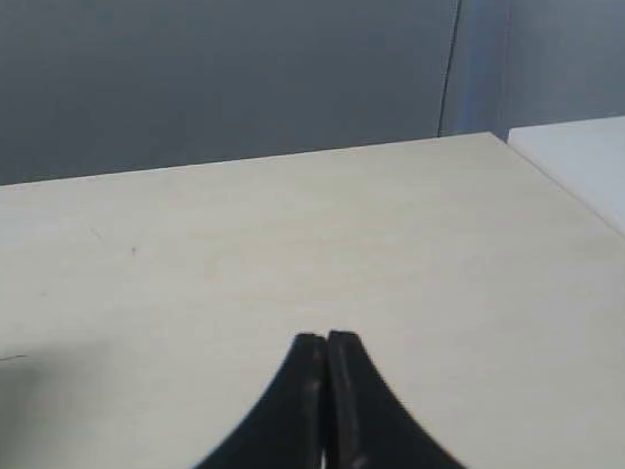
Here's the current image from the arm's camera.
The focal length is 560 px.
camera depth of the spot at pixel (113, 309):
18 inches.
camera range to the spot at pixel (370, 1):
32 inches.
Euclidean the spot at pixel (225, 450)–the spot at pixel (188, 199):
21 inches.
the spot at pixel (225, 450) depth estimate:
3 inches.
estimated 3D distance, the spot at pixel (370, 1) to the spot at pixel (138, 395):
26 inches.
